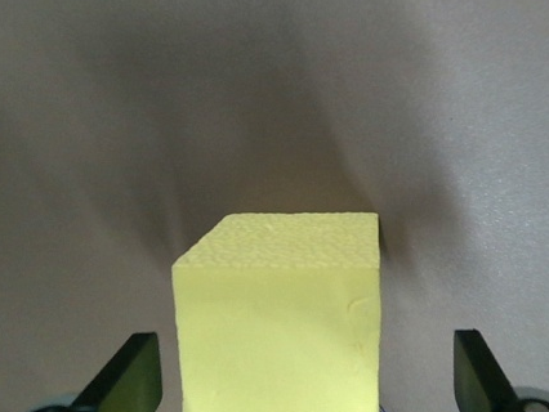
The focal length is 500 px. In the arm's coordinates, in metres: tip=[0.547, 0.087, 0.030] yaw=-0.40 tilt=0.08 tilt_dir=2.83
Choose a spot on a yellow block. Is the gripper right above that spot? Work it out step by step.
Yellow block: at (279, 291)
Where the gripper would land: (307, 336)
Error right in the image ≈ -0.004 m
Error up in the image ≈ 0.027 m
Image right, in the arm's axes = (cos(yaw), sin(yaw)) = (cos(-0.40), sin(-0.40)) = (0.921, -0.389)
Image up, in the arm's axes = (-sin(yaw), cos(yaw)) = (0.389, 0.921)
Move = error right × image right + error up × image up = -0.004 × (0.921, -0.389) + 0.027 × (0.389, 0.921) = (0.007, 0.026) m
Goal = tip + move = (0.547, 0.087) + (0.007, 0.026) = (0.554, 0.113) m
Distance to move = √(0.007² + 0.026²) = 0.027 m
Lined up (within 0.02 m)? 0.027 ≥ 0.02, so no
